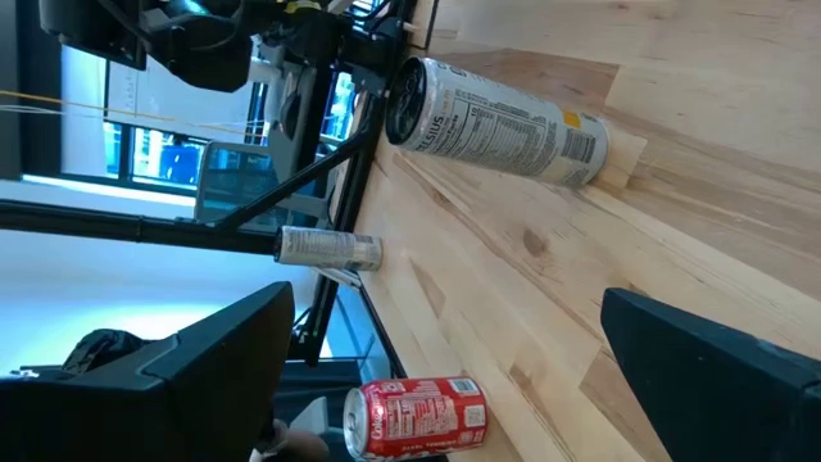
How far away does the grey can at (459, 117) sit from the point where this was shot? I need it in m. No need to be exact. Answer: It's roughly 0.25 meters from the lens.
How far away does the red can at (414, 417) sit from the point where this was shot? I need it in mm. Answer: 349 millimeters, roughly.
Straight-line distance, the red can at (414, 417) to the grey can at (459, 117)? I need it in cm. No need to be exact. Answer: Roughly 25 centimeters.
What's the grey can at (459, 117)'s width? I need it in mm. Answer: It's about 54 millimeters across.
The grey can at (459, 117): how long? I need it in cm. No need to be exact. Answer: It measures roughly 16 centimeters.
